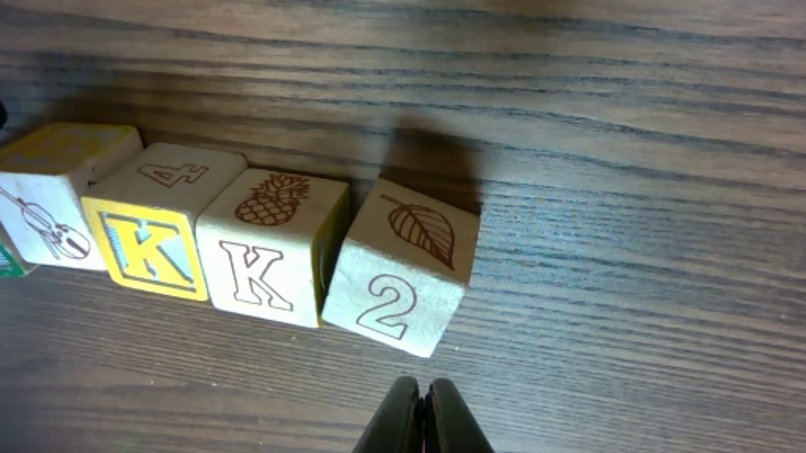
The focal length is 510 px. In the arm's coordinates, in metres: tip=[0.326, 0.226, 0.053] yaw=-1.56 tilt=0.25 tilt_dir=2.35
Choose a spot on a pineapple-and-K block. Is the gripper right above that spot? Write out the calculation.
Pineapple-and-K block: at (273, 223)
Spot straight below the gripper: (442, 300)
Error right in the image ≈ -0.043 m
Error up in the image ≈ 0.012 m
Image right, in the arm's axes = (cos(yaw), sin(yaw)) = (cos(-1.56), sin(-1.56)) = (0.011, -1.000)
Image up, in the arm's axes = (-sin(yaw), cos(yaw)) = (1.000, 0.011)
Move = error right * image right + error up * image up = -0.043 * (0.011, -1.000) + 0.012 * (1.000, 0.011) = (0.012, 0.043) m
New position = tip + move = (0.326, 0.226) + (0.012, 0.043) = (0.338, 0.269) m
Length of the move = sqrt(0.012^2 + 0.043^2) = 0.045 m
Lined up (within 0.02 m)? 0.045 >= 0.02, so no
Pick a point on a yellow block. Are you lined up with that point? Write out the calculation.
Yellow block: at (145, 237)
Spot straight below the gripper: (442, 300)
Error right in the image ≈ -0.076 m
Error up in the image ≈ 0.007 m
Image right, in the arm's axes = (cos(yaw), sin(yaw)) = (cos(-1.56), sin(-1.56)) = (0.011, -1.000)
Image up, in the arm's axes = (-sin(yaw), cos(yaw)) = (1.000, 0.011)
Move = error right * image right + error up * image up = -0.076 * (0.011, -1.000) + 0.007 * (1.000, 0.011) = (0.006, 0.076) m
New position = tip + move = (0.326, 0.226) + (0.006, 0.076) = (0.332, 0.302) m
Length of the move = sqrt(0.006^2 + 0.076^2) = 0.076 m
Lined up (within 0.02 m)? 0.076 >= 0.02, so no
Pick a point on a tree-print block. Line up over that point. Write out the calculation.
Tree-print block: at (405, 259)
Spot straight below the gripper: (442, 300)
Error right in the image ≈ -0.010 m
Error up in the image ≈ 0.010 m
Image right, in the arm's axes = (cos(yaw), sin(yaw)) = (cos(-1.56), sin(-1.56)) = (0.011, -1.000)
Image up, in the arm's axes = (-sin(yaw), cos(yaw)) = (1.000, 0.011)
Move = error right * image right + error up * image up = -0.010 * (0.011, -1.000) + 0.010 * (1.000, 0.011) = (0.010, 0.010) m
New position = tip + move = (0.326, 0.226) + (0.010, 0.010) = (0.336, 0.236) m
Length of the move = sqrt(0.010^2 + 0.010^2) = 0.014 m
Lined up already (within 0.02 m)? 0.014 < 0.02, so yes
